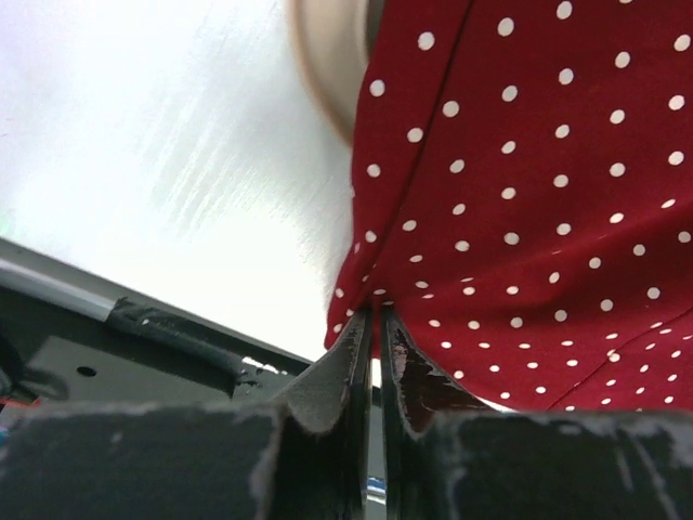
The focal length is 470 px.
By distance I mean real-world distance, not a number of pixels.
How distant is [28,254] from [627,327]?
0.614 feet

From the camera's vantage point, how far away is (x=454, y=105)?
0.107m

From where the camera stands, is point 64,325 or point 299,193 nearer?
point 299,193

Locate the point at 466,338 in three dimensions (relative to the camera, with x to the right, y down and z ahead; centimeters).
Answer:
(4.0, 2.6, 15.5)

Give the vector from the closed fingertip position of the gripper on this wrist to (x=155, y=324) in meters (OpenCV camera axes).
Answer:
(-0.074, 0.003, 0.015)

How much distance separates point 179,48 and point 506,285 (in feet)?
0.352

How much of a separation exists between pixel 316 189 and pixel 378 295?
40 millimetres

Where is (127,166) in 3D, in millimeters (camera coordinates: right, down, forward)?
(-56, -24, 123)

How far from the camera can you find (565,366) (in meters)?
0.161

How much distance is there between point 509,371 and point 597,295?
0.138 ft

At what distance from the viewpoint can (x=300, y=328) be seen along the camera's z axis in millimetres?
167

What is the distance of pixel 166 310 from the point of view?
6.42 inches

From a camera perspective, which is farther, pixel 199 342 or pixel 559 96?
pixel 199 342

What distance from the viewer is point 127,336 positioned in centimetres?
16.9

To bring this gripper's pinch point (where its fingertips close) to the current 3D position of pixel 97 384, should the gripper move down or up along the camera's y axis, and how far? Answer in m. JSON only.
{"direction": "down", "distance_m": 0.025}

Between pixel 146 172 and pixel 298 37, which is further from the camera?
pixel 146 172

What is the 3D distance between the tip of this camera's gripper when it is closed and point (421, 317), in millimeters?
16

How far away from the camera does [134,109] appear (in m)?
0.113

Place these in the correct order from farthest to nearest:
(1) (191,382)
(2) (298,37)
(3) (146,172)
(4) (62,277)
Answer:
(1) (191,382)
(4) (62,277)
(3) (146,172)
(2) (298,37)

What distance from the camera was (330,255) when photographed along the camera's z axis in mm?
143

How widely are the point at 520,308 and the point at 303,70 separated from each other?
9.6 centimetres

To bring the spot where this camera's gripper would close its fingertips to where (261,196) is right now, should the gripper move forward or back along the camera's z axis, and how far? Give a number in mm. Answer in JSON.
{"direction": "back", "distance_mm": 20}

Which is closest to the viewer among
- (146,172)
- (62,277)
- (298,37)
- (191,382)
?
(298,37)

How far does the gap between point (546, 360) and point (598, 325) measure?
0.073 feet

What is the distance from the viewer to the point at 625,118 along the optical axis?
0.349ft

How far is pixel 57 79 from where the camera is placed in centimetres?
10.8

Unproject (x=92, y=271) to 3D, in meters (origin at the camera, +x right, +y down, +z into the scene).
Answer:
(-0.077, 0.003, 0.148)
